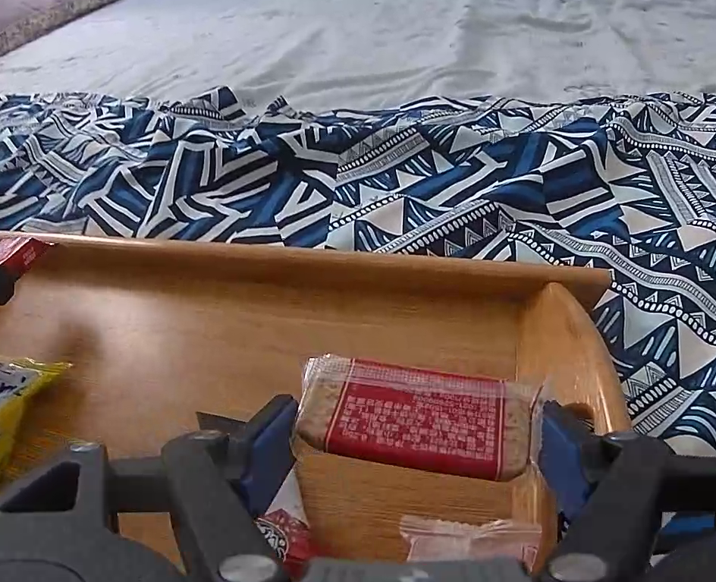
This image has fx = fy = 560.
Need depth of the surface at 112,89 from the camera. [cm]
about 60.4 cm
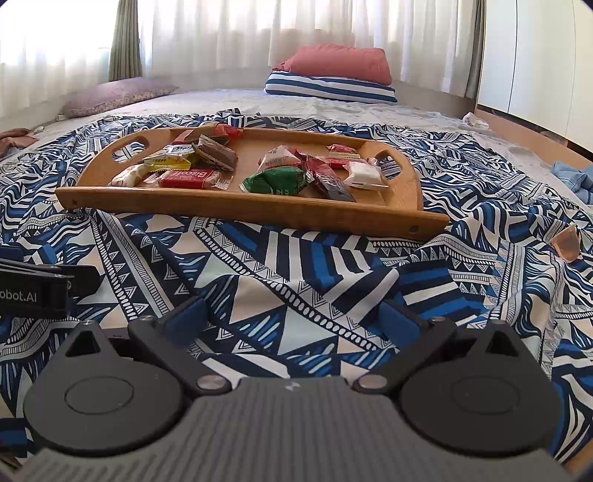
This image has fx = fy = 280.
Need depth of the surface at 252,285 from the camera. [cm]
about 16.1 cm
